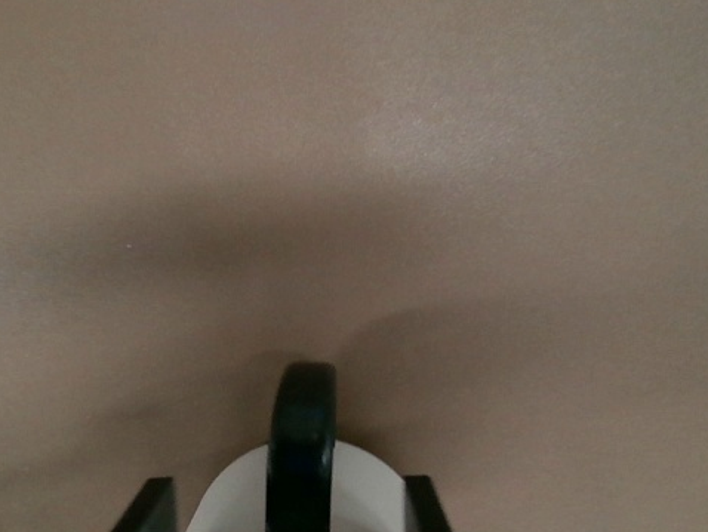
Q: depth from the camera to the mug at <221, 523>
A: 6.0 in
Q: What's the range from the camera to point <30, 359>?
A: 8.0 in
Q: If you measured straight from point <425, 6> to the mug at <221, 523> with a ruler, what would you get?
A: 6.6 in
